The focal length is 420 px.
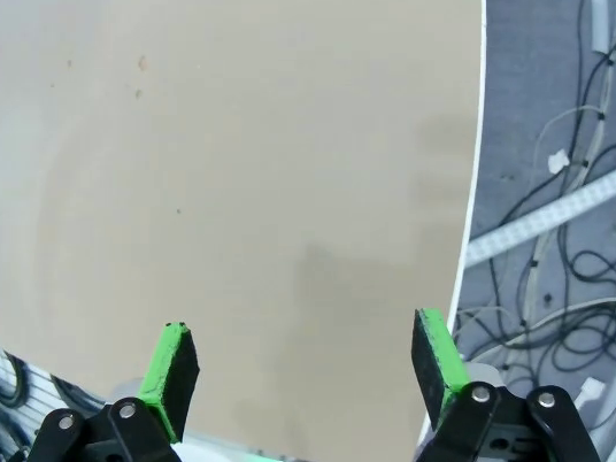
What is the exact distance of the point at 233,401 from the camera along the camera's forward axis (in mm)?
299

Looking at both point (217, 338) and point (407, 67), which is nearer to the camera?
point (407, 67)

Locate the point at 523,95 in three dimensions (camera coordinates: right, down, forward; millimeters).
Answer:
(561, -350, 946)

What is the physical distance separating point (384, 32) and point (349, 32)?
0.067ft

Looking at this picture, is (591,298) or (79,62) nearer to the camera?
(79,62)

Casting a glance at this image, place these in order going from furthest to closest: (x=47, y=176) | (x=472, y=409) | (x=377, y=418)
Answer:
(x=47, y=176), (x=377, y=418), (x=472, y=409)

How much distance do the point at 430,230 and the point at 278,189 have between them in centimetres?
9.6

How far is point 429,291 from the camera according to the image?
248mm

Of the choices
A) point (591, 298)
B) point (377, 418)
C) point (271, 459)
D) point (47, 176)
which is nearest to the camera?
point (377, 418)

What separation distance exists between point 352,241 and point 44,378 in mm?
579

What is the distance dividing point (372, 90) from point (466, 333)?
41.70 inches

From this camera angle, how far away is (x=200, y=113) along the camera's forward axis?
0.26 meters

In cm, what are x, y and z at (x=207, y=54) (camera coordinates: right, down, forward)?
(-6.5, -11.6, 25.1)

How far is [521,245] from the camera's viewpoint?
1.05 metres

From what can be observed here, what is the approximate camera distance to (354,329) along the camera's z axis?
0.26 m

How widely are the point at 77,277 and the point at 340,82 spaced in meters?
0.26

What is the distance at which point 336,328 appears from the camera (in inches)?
10.52

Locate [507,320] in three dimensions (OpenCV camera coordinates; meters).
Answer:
(0.578, 0.256, 1.096)

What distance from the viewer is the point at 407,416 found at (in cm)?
26.9

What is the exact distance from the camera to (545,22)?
0.87 m

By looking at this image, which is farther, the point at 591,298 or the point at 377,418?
the point at 591,298

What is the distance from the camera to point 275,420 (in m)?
0.29

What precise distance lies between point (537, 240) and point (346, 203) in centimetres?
99.6
